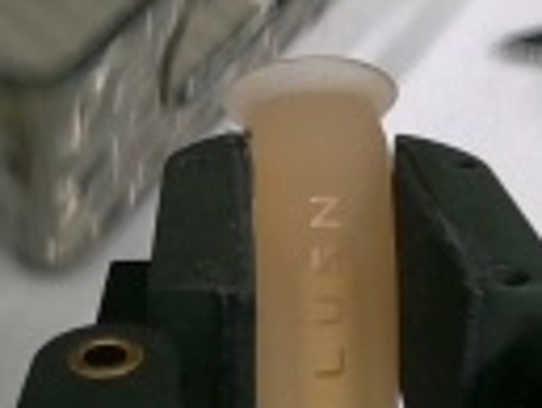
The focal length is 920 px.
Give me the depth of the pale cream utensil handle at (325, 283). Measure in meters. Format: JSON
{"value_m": 0.082}

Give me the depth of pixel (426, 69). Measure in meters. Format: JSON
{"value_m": 0.250}

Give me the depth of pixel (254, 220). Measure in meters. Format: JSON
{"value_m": 0.086}

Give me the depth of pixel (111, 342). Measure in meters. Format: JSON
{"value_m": 0.072}

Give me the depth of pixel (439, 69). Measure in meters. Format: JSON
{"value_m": 0.250}

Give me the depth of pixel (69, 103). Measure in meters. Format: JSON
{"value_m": 0.147}

